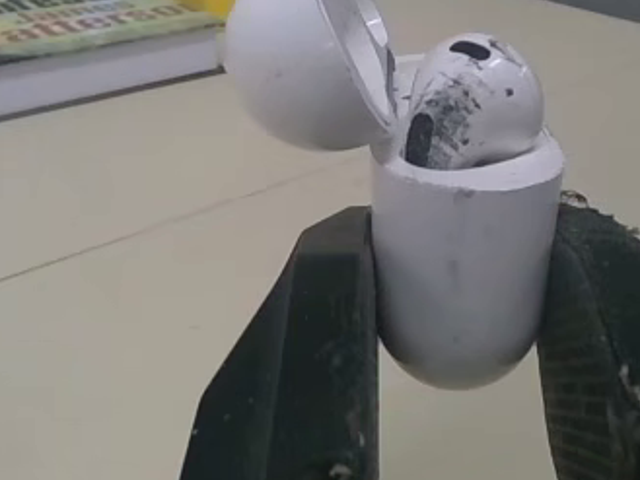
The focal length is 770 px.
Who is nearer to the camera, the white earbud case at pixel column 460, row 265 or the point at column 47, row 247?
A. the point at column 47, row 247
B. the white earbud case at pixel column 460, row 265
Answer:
B
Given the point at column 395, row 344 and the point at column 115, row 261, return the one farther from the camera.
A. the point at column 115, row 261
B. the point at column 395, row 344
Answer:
A
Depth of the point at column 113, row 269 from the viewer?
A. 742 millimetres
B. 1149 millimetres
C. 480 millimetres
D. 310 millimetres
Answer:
D
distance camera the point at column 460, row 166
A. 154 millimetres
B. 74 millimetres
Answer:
B
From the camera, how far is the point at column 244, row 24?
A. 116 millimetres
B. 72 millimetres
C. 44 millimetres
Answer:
B
